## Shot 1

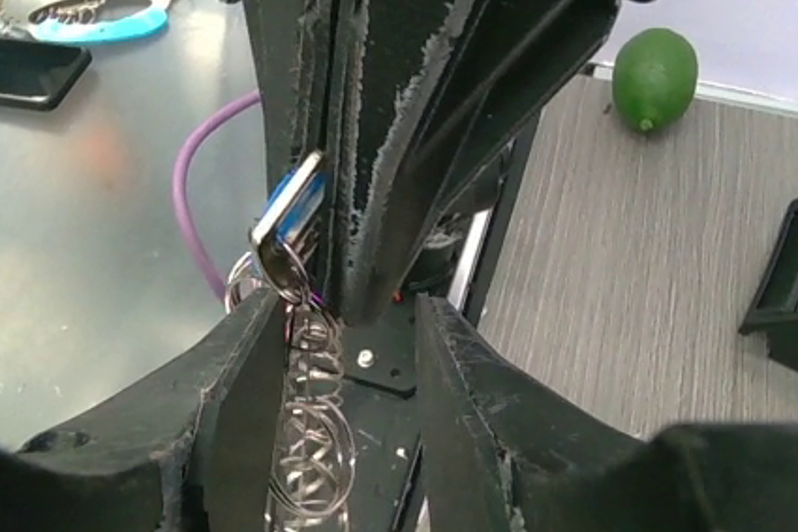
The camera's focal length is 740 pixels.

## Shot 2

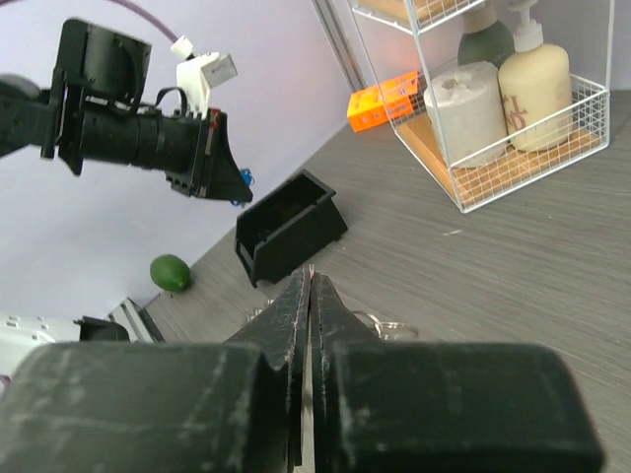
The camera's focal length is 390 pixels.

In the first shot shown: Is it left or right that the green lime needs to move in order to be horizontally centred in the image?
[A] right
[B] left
[B]
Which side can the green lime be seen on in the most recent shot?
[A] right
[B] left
[B]
